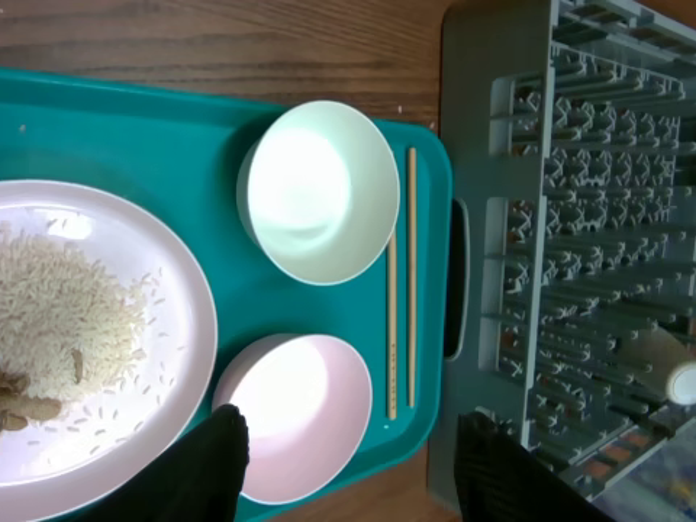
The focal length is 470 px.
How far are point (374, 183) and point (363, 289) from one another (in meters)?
0.095

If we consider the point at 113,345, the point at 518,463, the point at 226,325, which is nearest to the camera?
the point at 518,463

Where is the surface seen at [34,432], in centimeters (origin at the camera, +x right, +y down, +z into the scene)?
(-17.8, 9.7, 26.5)

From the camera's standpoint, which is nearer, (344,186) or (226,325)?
(226,325)

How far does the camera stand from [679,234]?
65.6 centimetres

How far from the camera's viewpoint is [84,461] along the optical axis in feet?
0.928

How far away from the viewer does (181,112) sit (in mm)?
289

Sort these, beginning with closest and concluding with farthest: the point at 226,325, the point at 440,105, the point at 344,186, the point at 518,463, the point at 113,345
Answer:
1. the point at 518,463
2. the point at 113,345
3. the point at 226,325
4. the point at 344,186
5. the point at 440,105

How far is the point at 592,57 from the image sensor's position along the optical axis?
0.388 metres

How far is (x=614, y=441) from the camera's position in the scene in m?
0.575

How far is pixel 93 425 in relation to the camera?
0.283 metres

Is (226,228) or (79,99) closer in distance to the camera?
(79,99)

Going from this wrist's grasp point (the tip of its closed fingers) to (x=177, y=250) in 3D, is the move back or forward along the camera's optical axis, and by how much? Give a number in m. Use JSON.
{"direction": "forward", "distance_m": 0.189}

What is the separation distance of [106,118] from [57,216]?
63mm

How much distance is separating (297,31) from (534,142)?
0.640 feet

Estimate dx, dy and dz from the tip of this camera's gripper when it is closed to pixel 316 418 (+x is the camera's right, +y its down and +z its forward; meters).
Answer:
(-0.024, 0.090, 0.275)

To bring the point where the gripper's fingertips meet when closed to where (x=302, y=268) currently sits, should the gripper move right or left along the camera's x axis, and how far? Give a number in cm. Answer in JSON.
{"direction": "left", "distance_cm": 3.1}

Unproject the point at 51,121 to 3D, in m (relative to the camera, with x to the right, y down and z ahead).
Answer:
(-0.161, -0.076, 0.255)

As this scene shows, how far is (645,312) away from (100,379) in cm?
62.6

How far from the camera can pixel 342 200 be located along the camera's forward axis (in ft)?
1.196

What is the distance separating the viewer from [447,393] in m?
0.455

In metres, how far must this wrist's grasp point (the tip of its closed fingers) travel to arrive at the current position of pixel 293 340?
0.218

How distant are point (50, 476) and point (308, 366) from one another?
177 mm

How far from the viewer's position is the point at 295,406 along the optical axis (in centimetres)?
36.9

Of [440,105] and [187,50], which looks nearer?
[187,50]

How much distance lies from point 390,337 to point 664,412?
0.488m

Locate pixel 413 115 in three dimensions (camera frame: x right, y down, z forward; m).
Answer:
(0.057, -0.126, 0.408)
